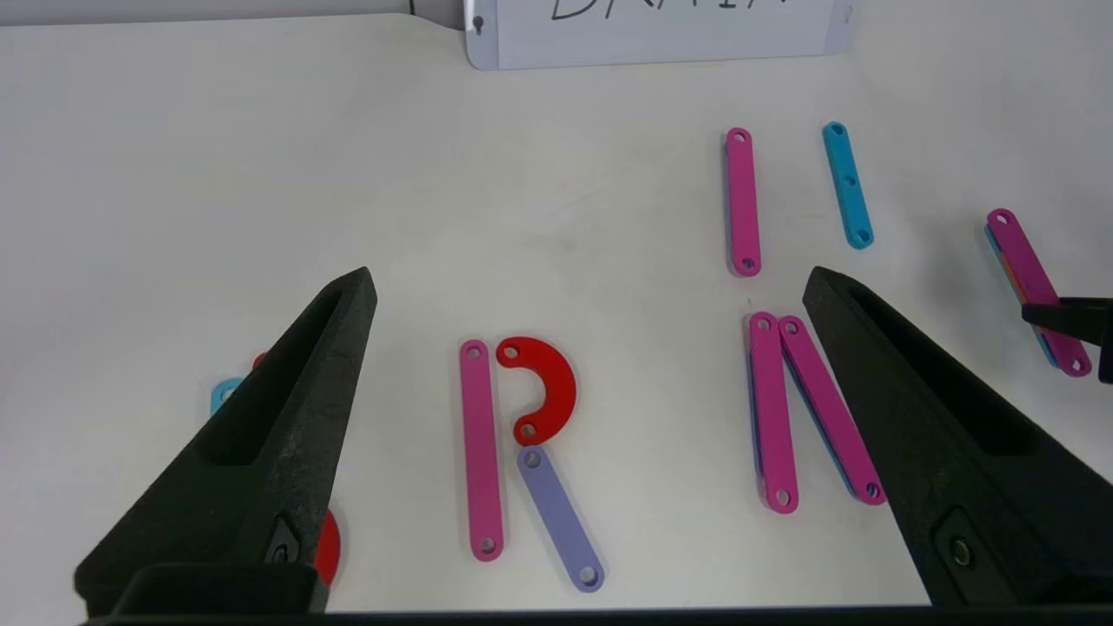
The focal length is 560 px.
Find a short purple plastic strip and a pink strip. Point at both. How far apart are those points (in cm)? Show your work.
Short purple plastic strip: at (539, 475), depth ≈ 32.9 cm
Pink strip: at (481, 449), depth ≈ 33.0 cm
Offset in the image plane ≈ 3.7 cm
Depth offset = 33.0 − 32.9 = 0.1 cm
Straight-line distance = √(offset in the image plane² + depth offset²) = √(3.7² + 0.1²) = 3.7 cm
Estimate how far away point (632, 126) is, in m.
0.45
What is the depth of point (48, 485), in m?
0.30
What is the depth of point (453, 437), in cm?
33.7
